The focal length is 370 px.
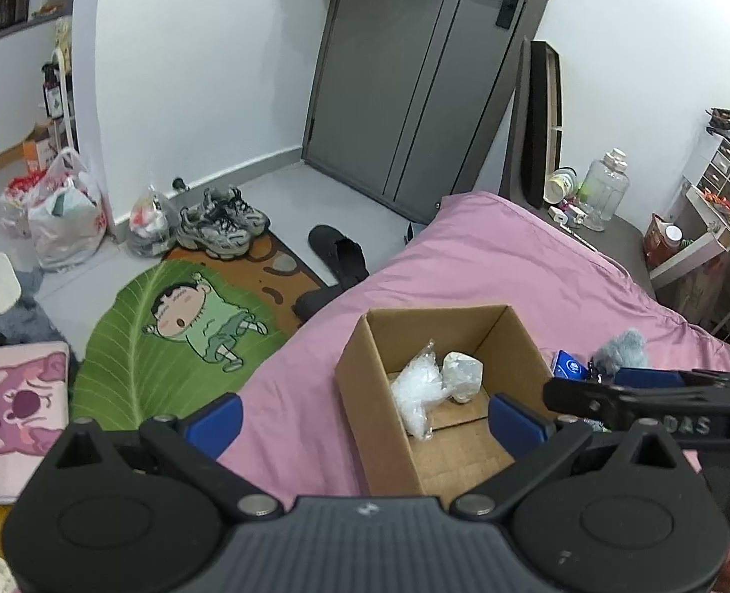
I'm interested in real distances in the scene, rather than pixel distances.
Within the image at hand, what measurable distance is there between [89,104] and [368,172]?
1115 mm

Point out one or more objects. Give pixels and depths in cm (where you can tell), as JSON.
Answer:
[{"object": "open cardboard box", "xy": [366, 389], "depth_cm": 28.5}, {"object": "blue tissue pack", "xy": [570, 367], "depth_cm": 41.3}, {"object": "pink cushion", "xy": [16, 409]}, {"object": "grey plush toy", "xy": [622, 349], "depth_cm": 38.6}, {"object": "green leaf rug", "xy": [171, 334], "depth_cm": 86.9}]

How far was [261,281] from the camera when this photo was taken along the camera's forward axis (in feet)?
3.51

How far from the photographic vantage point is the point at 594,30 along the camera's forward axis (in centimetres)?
74.9

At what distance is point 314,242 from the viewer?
1219 millimetres

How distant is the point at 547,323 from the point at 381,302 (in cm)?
24.7

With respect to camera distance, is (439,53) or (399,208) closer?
(439,53)

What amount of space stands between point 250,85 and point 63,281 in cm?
93.0

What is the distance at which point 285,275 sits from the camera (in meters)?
1.11

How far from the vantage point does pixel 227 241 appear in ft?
3.50

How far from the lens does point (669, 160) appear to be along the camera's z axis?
81.2cm

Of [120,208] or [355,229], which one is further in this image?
[355,229]

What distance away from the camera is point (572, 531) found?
4.6cm

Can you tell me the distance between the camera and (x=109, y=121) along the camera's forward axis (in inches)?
31.30

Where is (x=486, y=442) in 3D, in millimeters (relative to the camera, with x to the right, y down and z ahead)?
(123, 146, 342)

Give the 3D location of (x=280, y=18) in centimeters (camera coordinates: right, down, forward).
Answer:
(-30.5, -100.4, 104.4)

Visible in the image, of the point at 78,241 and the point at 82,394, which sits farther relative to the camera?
the point at 78,241

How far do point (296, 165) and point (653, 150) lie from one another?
4.760 feet
